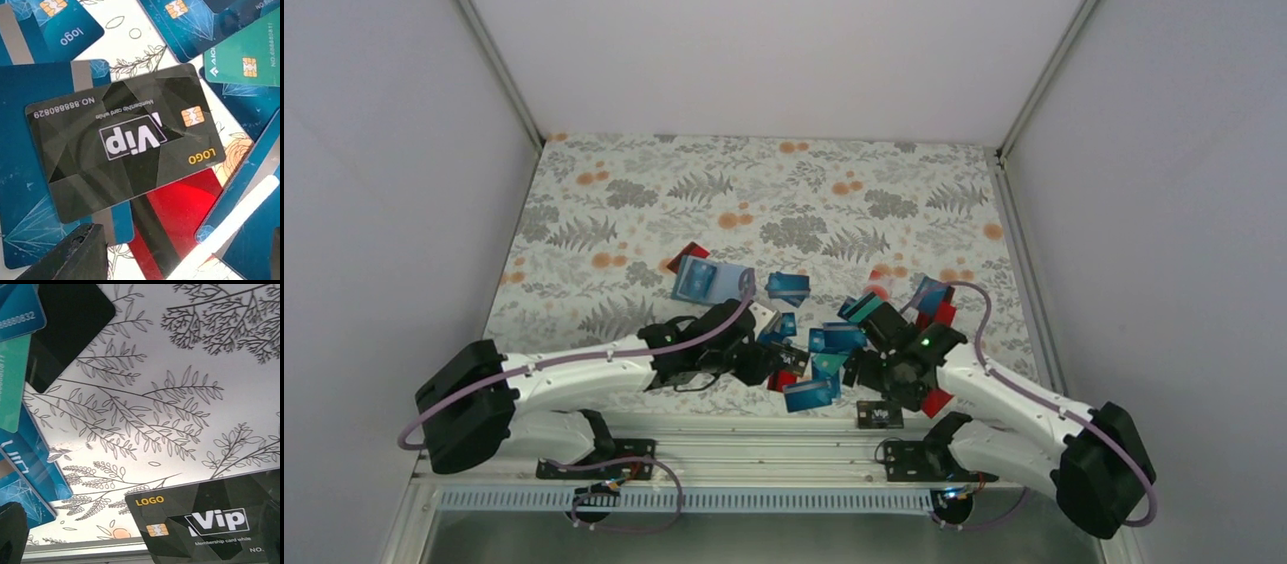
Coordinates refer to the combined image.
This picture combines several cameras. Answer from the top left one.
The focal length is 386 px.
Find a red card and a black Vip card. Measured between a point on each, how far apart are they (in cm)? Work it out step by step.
Red card: pixel (179, 214), depth ≈ 18.3 cm
Black Vip card: pixel (125, 140), depth ≈ 18.1 cm
Offset across the image ≈ 4.4 cm
Depth offset = 18.3 − 18.1 = 0.2 cm
Straight-line distance = √(offset across the image² + depth offset²) = √(4.4² + 0.2²) = 4.4 cm
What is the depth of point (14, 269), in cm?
15.6
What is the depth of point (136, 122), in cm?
18.5
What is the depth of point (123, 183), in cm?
17.7
